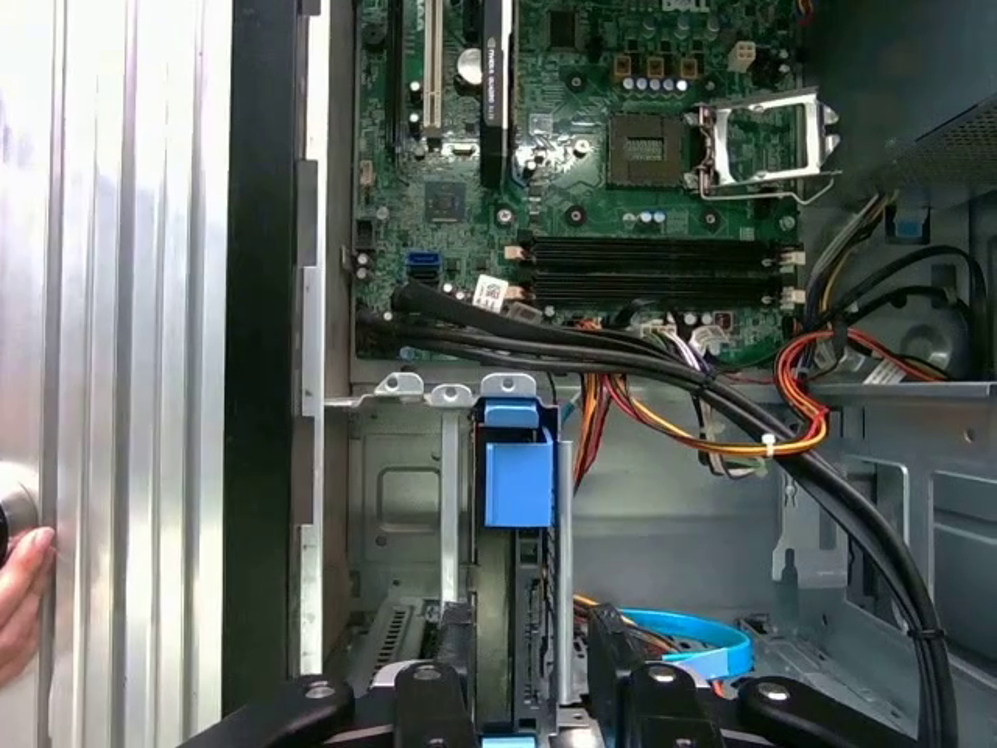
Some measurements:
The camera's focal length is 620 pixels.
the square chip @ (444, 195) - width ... 2 cm
